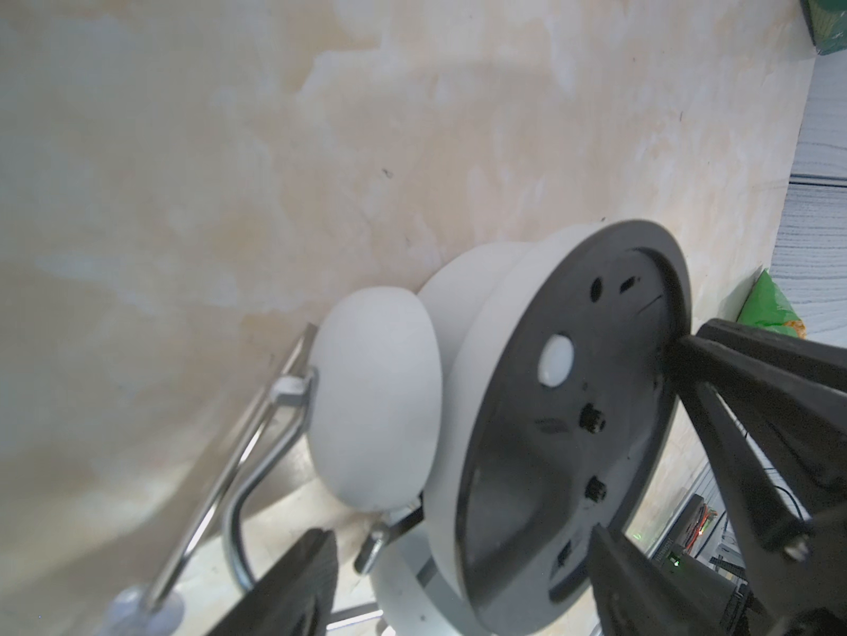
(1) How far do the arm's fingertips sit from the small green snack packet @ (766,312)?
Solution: 39.2 centimetres
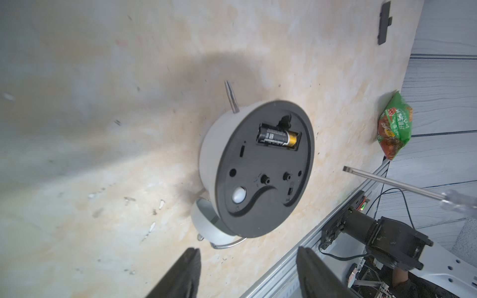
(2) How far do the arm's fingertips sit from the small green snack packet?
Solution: 43.6 centimetres
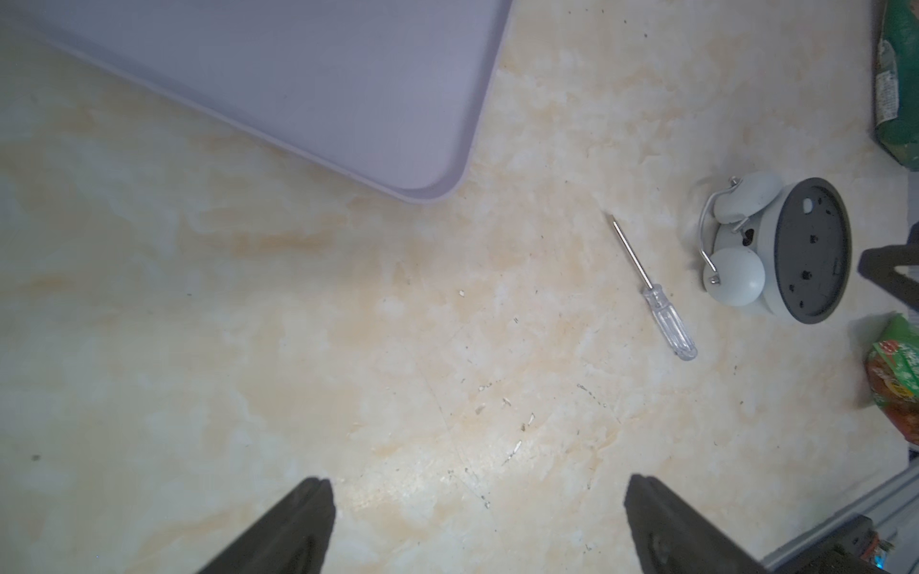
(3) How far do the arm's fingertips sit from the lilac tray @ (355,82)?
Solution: 19.9 centimetres
